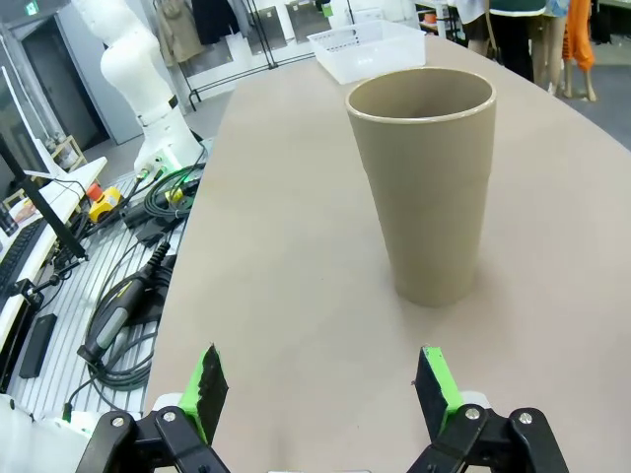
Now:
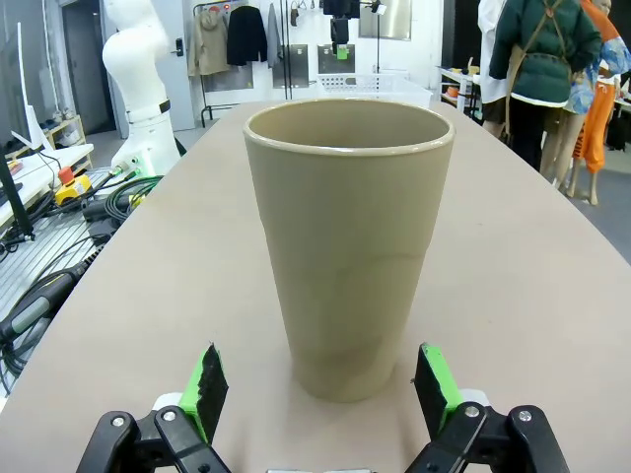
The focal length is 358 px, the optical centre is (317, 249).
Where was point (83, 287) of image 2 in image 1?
[177, 281]
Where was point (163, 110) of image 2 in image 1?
[173, 106]
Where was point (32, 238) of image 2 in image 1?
[86, 259]
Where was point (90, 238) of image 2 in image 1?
[140, 243]
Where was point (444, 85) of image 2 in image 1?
[420, 13]
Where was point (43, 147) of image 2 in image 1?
[58, 174]
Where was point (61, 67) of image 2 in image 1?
[39, 96]
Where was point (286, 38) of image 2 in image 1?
[252, 5]
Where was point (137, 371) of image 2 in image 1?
[266, 332]
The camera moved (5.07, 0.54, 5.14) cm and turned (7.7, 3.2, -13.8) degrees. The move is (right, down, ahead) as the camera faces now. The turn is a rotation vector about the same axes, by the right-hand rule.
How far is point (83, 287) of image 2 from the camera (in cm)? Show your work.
In image 1: (177, 281)
Lens distortion: too large to triangulate
Depth by eye ≈ 29.7 cm
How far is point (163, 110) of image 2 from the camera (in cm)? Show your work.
In image 1: (173, 106)
Lens distortion: too large to triangulate
Depth by eye ≈ 75.4 cm
